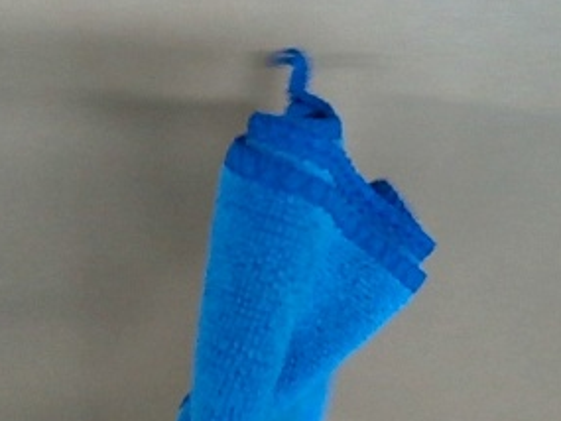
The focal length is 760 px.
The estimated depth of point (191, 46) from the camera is 0.284 metres.
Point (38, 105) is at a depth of 0.291 metres.
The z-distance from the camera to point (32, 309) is 0.313 metres.
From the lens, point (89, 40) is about 0.284 metres away.
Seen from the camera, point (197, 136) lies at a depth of 0.292 metres.
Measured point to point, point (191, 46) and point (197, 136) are 0.034 metres apart.
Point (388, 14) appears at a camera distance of 0.279 metres.
